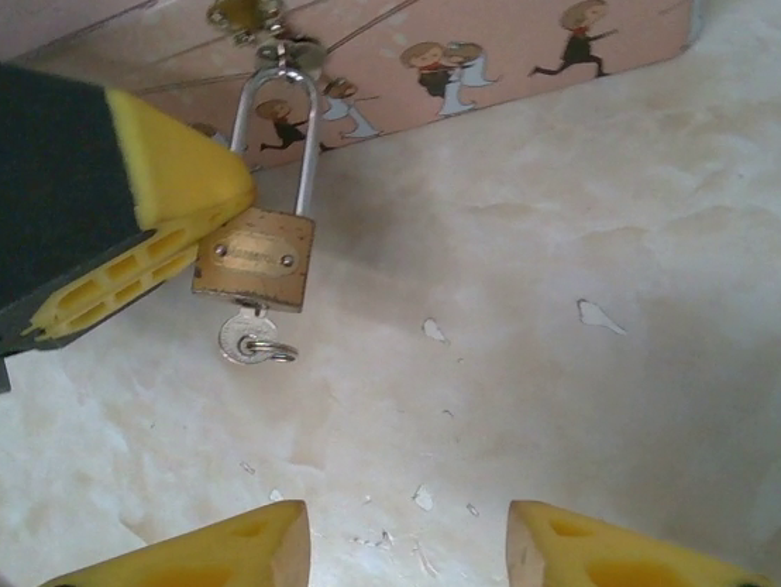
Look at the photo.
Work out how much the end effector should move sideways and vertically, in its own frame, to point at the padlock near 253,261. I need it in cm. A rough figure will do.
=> 4 cm left, 2 cm up.
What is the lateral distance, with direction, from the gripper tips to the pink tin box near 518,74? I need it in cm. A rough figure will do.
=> 4 cm right.
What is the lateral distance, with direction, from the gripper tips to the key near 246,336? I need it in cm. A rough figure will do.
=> 4 cm left.
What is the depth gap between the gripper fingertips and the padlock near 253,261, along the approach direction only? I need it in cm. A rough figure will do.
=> 7 cm.
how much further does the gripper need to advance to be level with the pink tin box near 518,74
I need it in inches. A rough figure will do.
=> 5 in.
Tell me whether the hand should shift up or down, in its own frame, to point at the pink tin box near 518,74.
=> Up.
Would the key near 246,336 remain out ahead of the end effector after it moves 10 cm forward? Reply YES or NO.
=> NO.
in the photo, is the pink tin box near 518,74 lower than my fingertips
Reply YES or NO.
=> NO.
